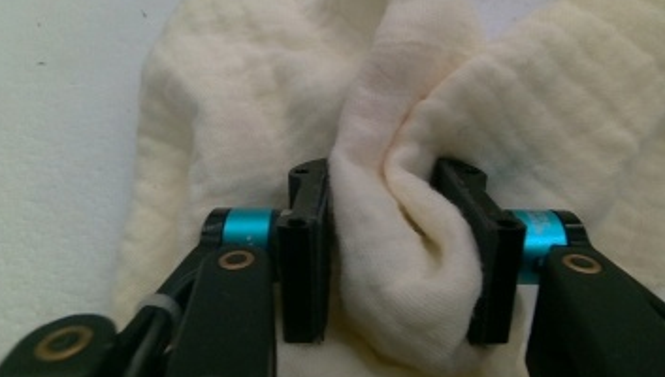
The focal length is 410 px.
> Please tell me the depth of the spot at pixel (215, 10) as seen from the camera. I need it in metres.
In this image, the depth of the spot at pixel (215, 10) is roughly 0.134 m.
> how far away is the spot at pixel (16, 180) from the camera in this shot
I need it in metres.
The depth at the spot at pixel (16, 180) is 0.124 m.
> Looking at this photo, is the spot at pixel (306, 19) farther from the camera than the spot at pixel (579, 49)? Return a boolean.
True
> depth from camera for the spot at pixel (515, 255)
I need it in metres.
Looking through the camera, the spot at pixel (515, 255) is about 0.073 m away.
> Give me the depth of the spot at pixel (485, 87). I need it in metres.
From where the picture was taken, the spot at pixel (485, 87) is about 0.091 m away.
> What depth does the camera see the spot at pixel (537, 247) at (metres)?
The range from the camera to the spot at pixel (537, 247) is 0.077 m.
